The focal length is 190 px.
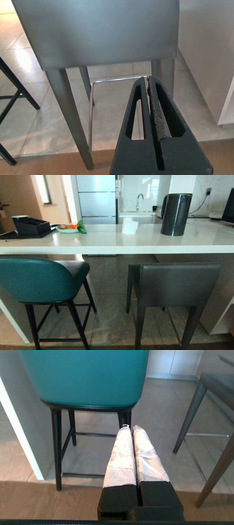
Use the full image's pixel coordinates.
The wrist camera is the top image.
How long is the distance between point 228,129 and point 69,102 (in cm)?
78.7

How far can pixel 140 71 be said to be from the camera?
54.71 inches

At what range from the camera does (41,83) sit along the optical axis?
1.420m

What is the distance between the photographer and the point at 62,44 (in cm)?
48.9

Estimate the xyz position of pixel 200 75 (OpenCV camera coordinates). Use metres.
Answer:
(0.452, -0.066, 0.980)

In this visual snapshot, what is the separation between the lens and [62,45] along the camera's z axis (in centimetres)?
49.0

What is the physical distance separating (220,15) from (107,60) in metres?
0.512

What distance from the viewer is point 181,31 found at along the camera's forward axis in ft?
4.242

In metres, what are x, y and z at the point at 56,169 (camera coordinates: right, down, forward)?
(-0.271, 0.376, 0.882)

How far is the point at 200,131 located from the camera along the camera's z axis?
3.022ft

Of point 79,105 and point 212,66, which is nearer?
point 212,66

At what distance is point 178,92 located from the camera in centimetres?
115.5

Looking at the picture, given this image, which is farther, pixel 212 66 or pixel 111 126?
pixel 111 126

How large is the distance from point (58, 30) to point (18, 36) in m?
1.990

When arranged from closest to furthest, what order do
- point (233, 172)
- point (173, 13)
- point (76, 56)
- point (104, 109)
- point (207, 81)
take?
point (173, 13), point (76, 56), point (233, 172), point (207, 81), point (104, 109)

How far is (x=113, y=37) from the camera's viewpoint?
47.2 centimetres

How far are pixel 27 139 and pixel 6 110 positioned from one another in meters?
0.196
